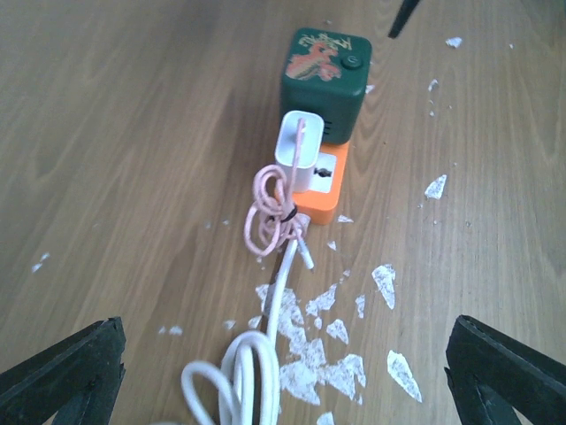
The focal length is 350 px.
Measured in the wrist cam image, the white plug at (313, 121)'s vertical distance from the end effector's aim line is 2.9 cm up.
Right now, the dark green cube adapter is 19.0 cm from the gripper tips.
In this image, the white plug sits on the gripper's right.
